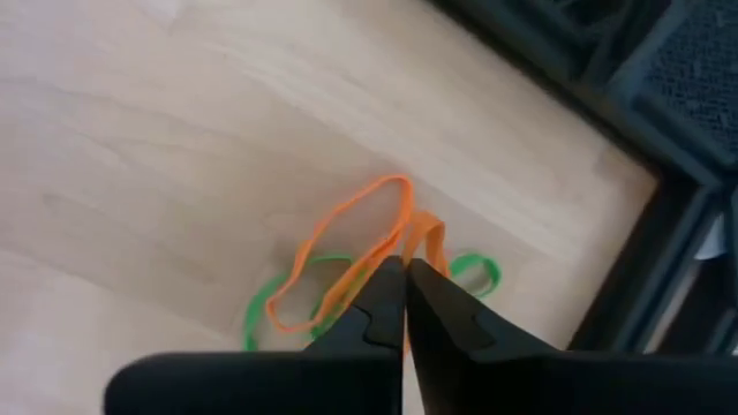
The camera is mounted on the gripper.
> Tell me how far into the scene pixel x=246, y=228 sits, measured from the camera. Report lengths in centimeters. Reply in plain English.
The image puts pixel x=246, y=228 at a depth of 14.5 centimeters.
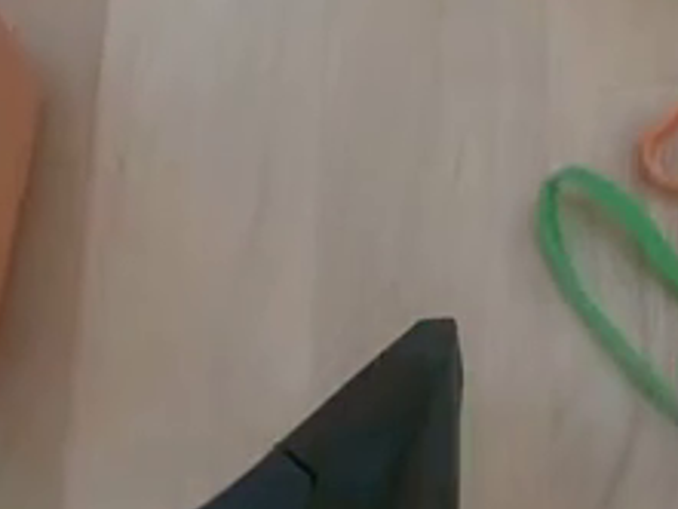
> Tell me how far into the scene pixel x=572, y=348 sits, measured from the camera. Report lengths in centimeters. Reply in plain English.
The image puts pixel x=572, y=348 at a depth of 19.5 centimeters.
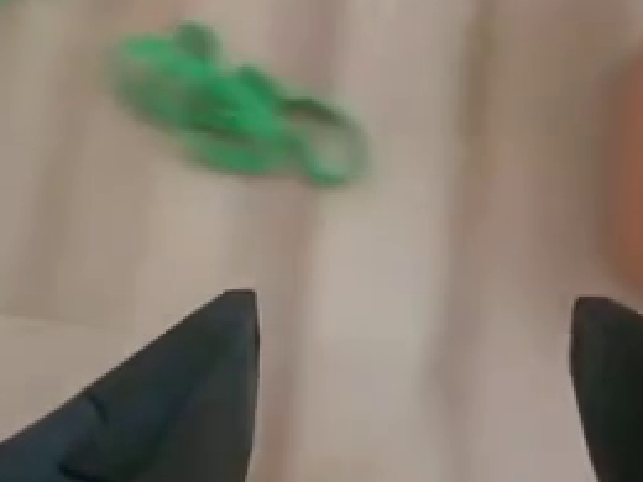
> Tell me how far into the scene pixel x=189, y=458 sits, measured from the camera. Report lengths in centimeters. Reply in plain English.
The image puts pixel x=189, y=458 at a depth of 7.2 centimeters.
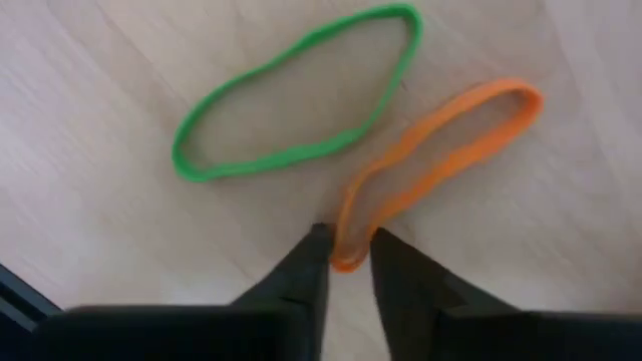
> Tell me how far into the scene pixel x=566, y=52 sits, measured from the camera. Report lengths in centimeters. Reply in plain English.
The image puts pixel x=566, y=52 at a depth of 8.6 centimeters.
